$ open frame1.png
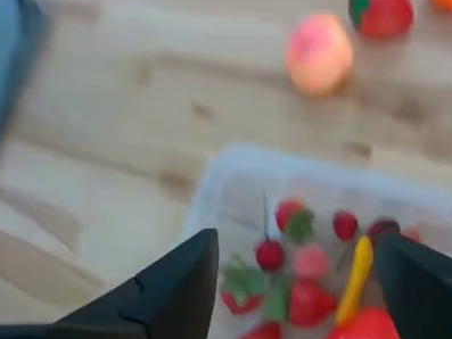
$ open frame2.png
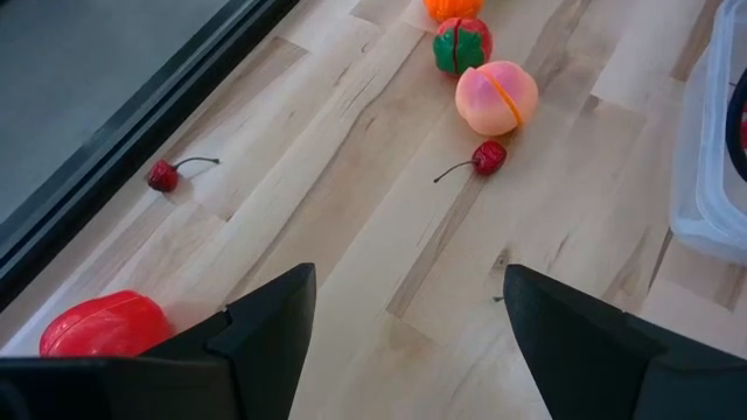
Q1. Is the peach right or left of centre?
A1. Right

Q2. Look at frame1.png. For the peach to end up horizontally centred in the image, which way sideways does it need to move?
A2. Left

